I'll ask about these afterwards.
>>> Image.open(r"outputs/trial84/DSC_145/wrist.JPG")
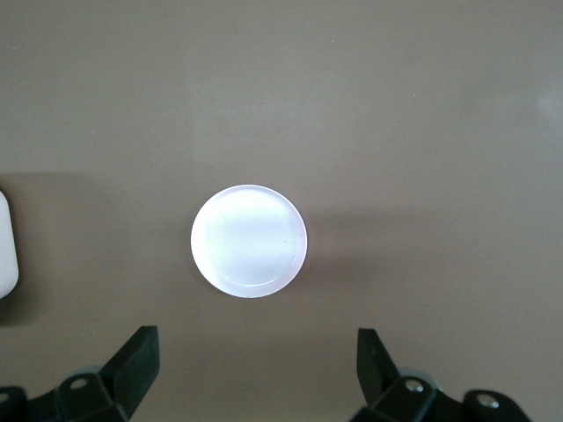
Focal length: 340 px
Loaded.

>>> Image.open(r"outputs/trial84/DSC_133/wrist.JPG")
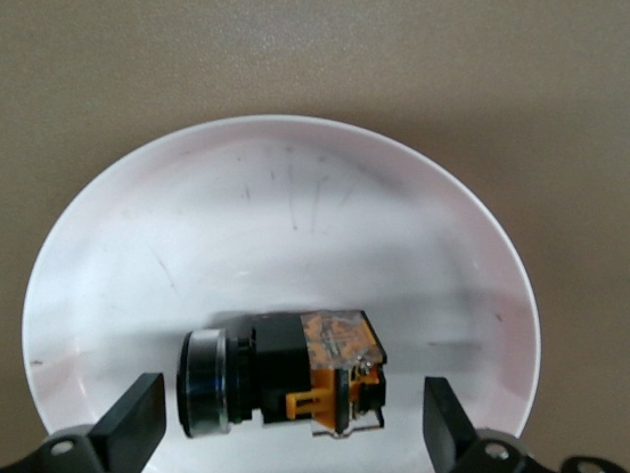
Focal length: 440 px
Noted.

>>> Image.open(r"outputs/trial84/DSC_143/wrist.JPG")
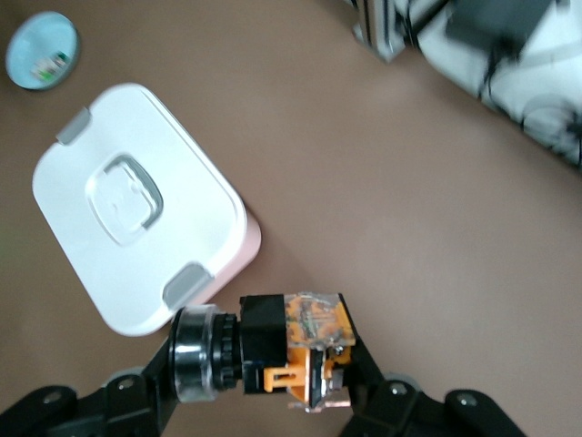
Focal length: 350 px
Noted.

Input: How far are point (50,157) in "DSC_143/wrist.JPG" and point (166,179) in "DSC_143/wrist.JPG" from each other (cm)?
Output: 21.6
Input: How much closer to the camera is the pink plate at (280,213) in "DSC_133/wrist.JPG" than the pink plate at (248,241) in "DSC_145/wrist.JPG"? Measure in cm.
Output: 39.8
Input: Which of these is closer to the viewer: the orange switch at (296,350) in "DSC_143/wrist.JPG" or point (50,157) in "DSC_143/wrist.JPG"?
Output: orange switch at (296,350) in "DSC_143/wrist.JPG"
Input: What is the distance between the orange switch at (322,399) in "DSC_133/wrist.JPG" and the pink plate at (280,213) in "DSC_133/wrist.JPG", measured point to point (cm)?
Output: 6.5
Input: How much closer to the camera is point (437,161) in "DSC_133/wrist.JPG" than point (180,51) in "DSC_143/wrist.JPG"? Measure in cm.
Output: 54.4
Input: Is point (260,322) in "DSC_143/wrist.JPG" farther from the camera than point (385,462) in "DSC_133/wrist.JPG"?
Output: No.
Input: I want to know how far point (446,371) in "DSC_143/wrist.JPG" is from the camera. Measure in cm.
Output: 47.3
